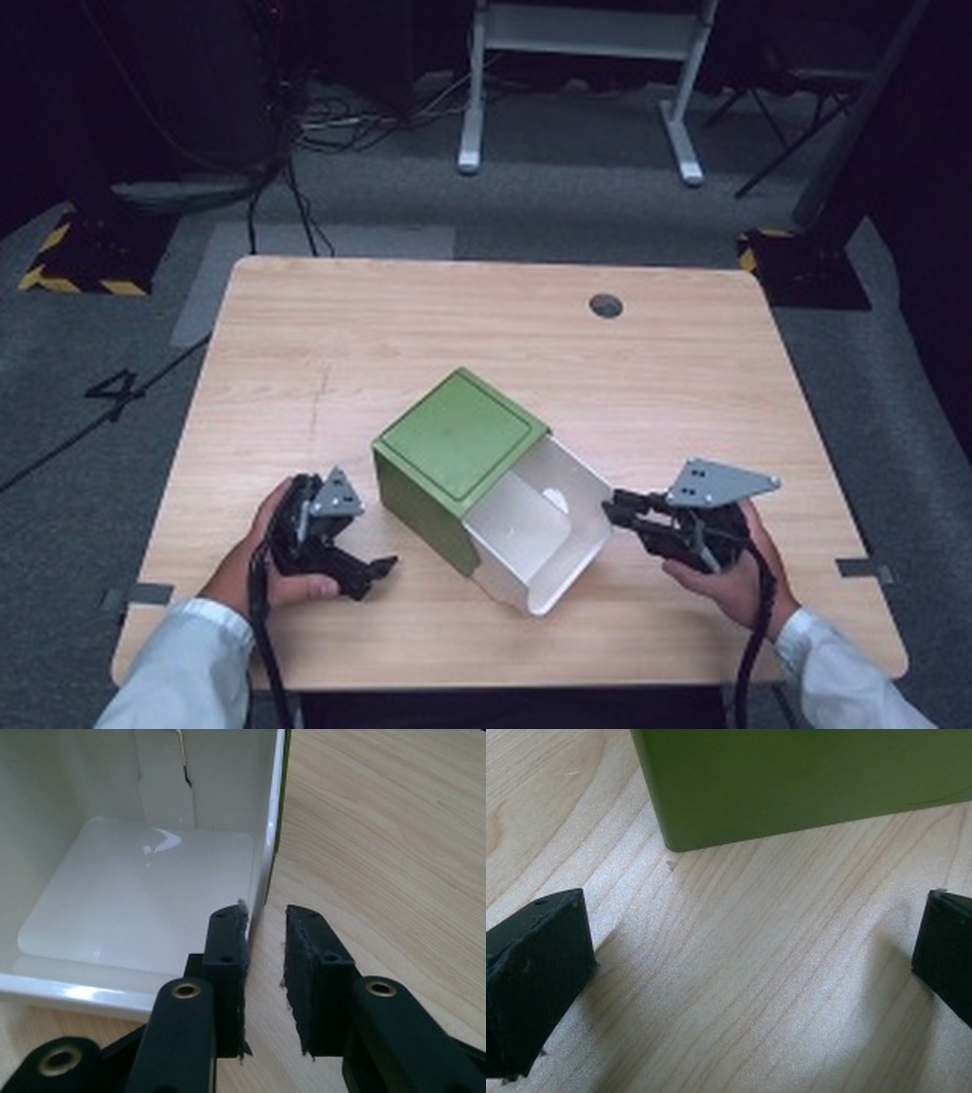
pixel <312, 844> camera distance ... 0.262 meters
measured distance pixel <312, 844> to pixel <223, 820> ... 0.069 meters
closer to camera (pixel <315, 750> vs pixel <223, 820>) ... pixel <223, 820>
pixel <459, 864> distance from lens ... 0.257 meters
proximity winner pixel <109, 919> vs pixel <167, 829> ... pixel <109, 919>
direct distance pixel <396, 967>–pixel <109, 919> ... 0.170 meters
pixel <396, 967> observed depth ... 0.198 meters
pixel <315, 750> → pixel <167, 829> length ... 0.195 meters
